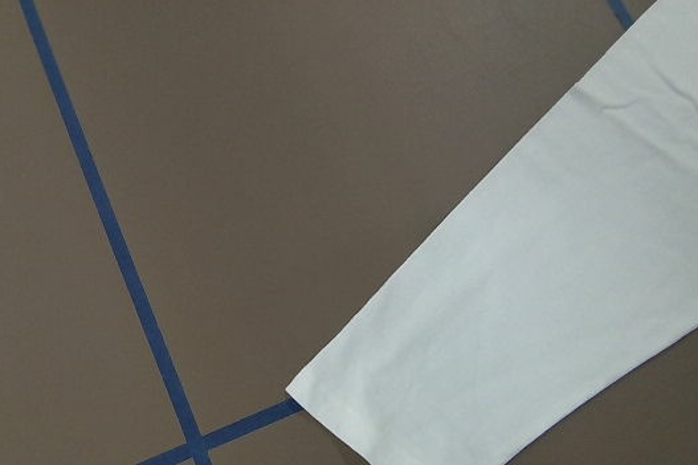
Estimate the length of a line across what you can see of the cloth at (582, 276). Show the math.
Physical size ≈ 15.9 cm
Endpoints: (483, 181), (658, 350)
Apparent size = √((658 - 483)² + (350 - 181)²) = 243 px
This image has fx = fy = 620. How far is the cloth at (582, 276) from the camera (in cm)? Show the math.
Distance = focal length · physical size / apparent size = 620 · 15.9 / 243 = 40.6 cm
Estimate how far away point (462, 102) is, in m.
0.436
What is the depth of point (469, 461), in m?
0.386
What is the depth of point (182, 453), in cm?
39.1
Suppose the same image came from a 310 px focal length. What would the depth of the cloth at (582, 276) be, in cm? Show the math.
Distance = focal length · physical size / apparent size = 310 · 15.9 / 243 = 20.3 cm
